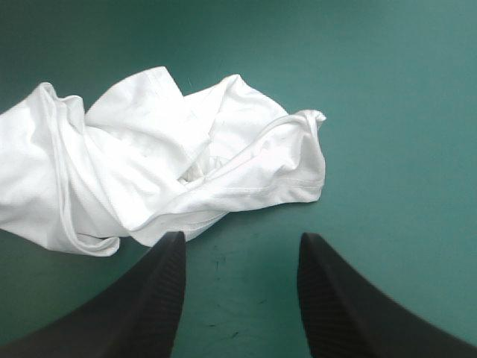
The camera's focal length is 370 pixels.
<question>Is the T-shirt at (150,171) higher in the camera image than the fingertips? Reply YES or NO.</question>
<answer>YES</answer>
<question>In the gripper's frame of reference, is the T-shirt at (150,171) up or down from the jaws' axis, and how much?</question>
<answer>down: 1.3in</answer>
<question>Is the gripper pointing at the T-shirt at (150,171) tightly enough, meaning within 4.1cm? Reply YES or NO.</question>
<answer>NO</answer>
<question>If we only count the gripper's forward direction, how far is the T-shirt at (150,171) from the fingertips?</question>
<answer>6.1in</answer>
